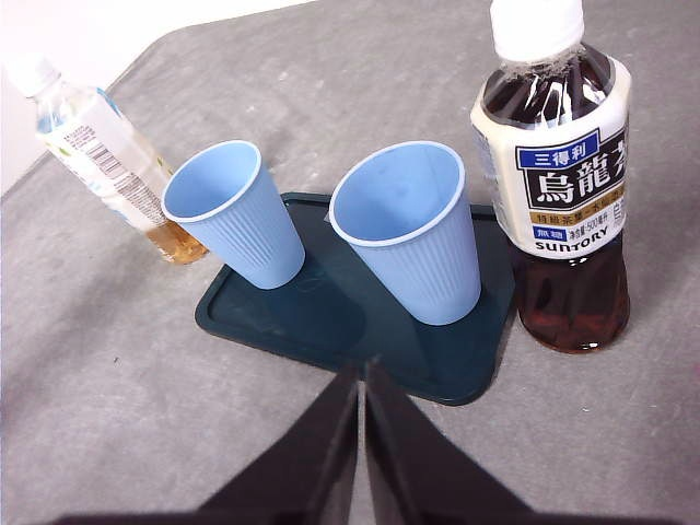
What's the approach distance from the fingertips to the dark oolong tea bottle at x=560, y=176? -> 3.4in.
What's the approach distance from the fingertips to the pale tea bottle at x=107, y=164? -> 10.9in.
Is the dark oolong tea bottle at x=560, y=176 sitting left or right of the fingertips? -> Right.
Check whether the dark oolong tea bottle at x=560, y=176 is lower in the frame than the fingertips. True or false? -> False.
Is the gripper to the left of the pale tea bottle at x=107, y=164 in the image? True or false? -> False.
